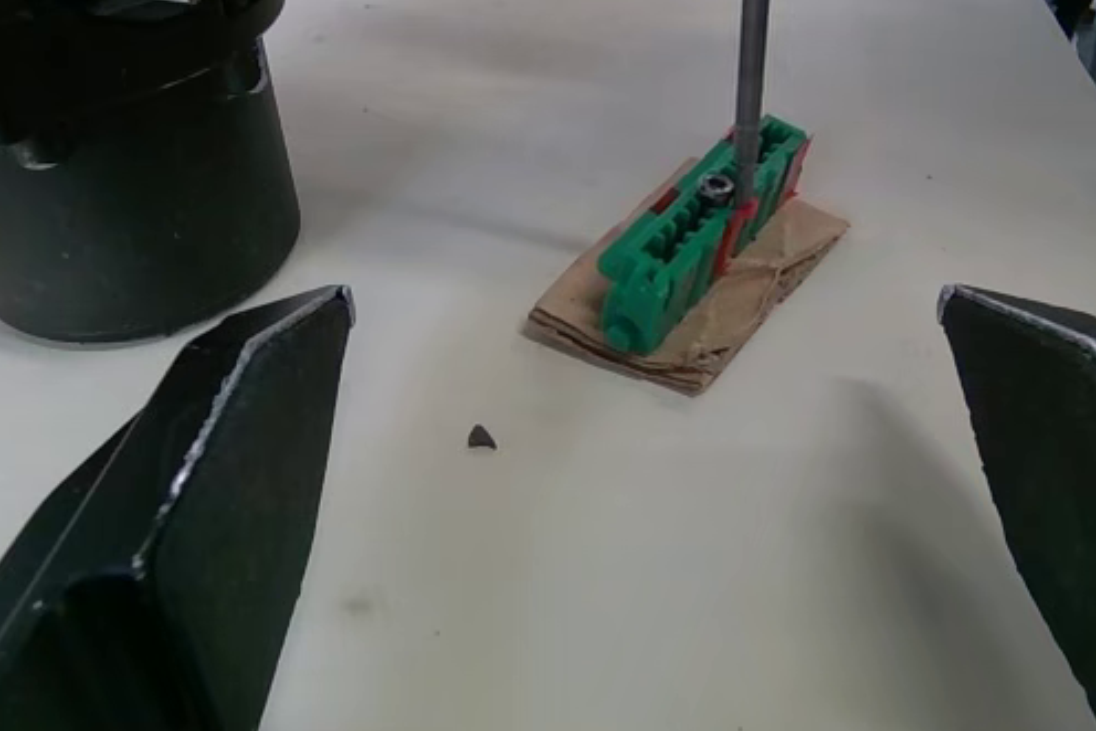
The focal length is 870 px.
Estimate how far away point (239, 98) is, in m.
0.111
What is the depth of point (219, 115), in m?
0.109
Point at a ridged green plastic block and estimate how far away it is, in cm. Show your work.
Location: (661, 263)
Endpoints: (660, 196), (728, 257)
Size in the image = sqrt((728 - 660)^2 + (257 - 196)^2) = 91 px
Actual size: about 1.3 cm
Distance from the camera = focal length * actual size / size in the image = 870 * 1.3 / 91 = 12.4 cm
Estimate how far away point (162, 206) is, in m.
0.109
